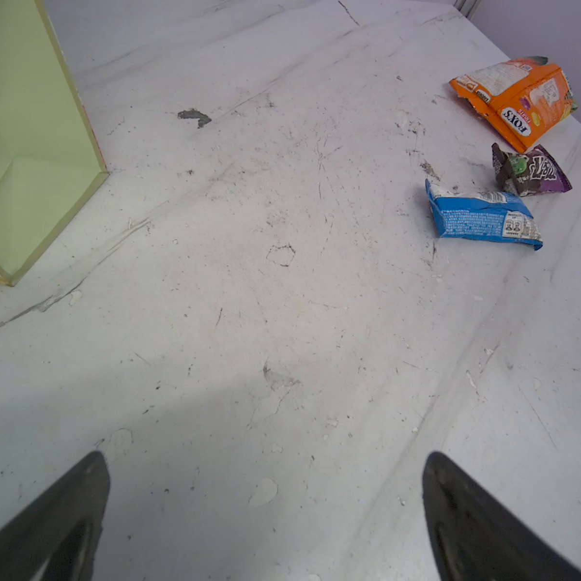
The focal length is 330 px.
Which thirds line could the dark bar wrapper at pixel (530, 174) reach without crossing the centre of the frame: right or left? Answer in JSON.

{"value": "right"}

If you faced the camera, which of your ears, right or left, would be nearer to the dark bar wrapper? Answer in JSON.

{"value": "left"}

